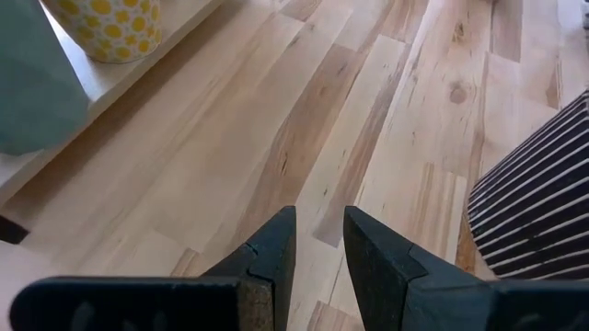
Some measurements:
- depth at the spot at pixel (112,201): 9.0 inches
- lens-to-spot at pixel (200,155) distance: 10.1 inches
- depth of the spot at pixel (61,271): 7.9 inches
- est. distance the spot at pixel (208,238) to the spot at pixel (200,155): 2.9 inches
